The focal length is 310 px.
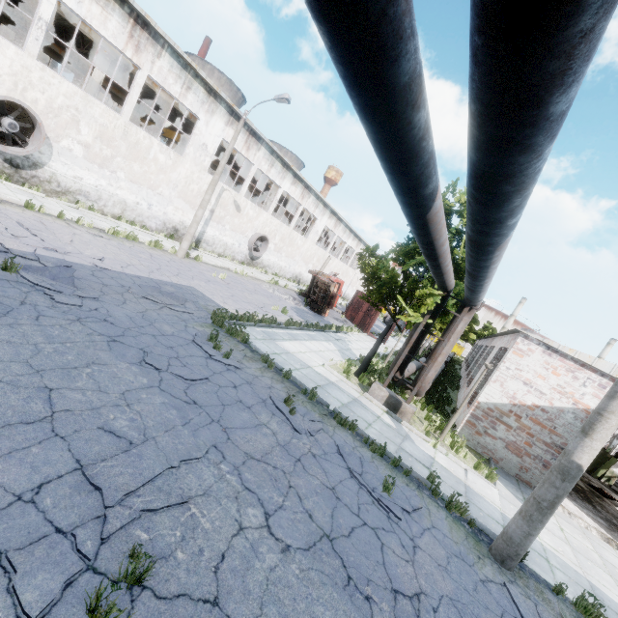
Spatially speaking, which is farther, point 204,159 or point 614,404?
point 204,159

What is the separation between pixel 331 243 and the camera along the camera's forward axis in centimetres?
4106

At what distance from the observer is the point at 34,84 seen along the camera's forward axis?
13469 millimetres

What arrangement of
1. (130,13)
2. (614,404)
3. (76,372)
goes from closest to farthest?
(76,372) < (614,404) < (130,13)

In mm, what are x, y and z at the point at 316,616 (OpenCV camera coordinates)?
(84, 3556, 3572)

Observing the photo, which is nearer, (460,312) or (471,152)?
(471,152)

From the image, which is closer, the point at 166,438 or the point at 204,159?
the point at 166,438

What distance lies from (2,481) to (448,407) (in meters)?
18.1

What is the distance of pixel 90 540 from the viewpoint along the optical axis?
10.2ft

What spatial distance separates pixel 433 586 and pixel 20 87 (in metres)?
21.6

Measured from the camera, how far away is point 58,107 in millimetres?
14406

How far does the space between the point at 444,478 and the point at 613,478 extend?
61.9 feet

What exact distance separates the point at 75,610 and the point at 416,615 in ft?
13.6

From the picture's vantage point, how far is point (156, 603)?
9.69 ft

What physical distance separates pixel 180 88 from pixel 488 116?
2161 centimetres

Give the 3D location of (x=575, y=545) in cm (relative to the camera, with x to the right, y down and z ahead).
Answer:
(769, 682, 893)

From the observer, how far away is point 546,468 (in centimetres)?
1142

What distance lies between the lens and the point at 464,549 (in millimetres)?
6125

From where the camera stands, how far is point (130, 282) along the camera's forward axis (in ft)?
34.2

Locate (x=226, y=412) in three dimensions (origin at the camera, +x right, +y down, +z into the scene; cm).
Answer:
(-169, 213, 634)

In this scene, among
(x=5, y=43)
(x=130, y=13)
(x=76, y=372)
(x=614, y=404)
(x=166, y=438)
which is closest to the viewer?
(x=166, y=438)

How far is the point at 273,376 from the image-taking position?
9.23 metres

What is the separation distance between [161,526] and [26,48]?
1907 centimetres
